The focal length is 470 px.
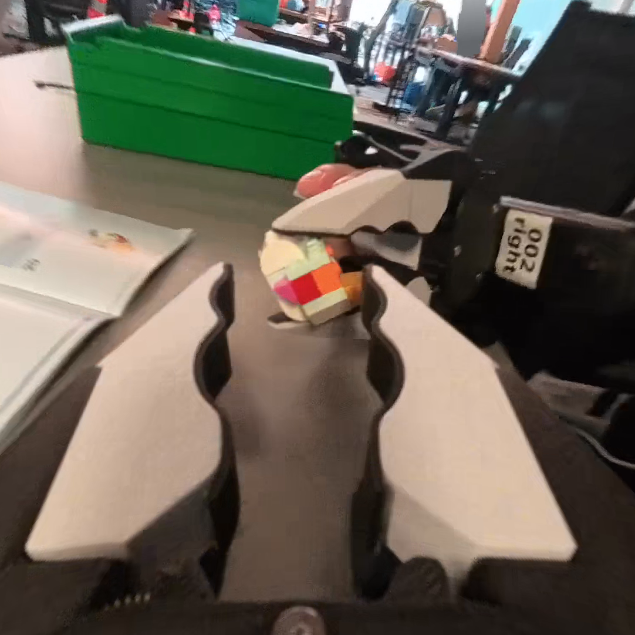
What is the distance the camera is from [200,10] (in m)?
4.919

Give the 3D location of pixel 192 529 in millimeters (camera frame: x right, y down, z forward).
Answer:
(-18, 30, 67)

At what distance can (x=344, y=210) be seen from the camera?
182mm

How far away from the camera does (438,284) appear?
258mm

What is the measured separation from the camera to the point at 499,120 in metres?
1.054

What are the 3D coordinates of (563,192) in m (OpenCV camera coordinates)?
(0.436, -0.222, 0.849)

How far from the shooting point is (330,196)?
18.0cm

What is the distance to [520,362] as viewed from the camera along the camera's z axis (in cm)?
39.8

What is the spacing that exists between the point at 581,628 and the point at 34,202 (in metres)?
0.394

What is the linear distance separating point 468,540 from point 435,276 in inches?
7.97

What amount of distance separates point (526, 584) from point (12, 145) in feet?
1.742

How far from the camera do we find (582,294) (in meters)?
0.237

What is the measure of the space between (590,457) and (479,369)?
0.024 meters

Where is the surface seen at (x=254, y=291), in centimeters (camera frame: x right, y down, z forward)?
(-4.3, -1.8, 32.6)

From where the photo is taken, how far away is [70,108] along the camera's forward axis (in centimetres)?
57.5

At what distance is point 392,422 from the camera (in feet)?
0.269
